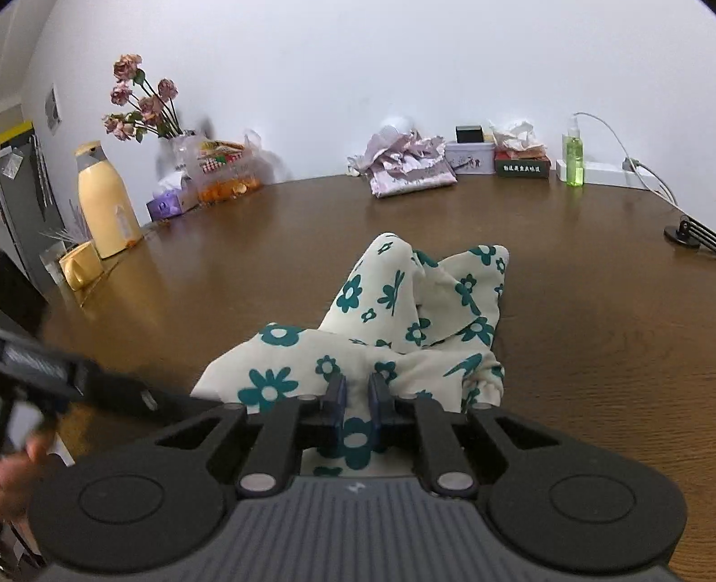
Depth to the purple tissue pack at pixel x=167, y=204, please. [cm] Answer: Depth: 82.4 centimetres.
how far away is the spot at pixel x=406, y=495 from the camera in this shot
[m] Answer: That's 0.052 metres.
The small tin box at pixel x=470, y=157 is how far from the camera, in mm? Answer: Looks like 584 millimetres.
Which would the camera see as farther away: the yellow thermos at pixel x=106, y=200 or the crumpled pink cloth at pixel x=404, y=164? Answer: It's the yellow thermos.
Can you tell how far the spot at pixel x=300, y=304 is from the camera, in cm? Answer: Approximately 30.4 centimetres.
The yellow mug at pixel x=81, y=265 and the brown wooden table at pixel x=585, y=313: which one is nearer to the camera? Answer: That's the brown wooden table.
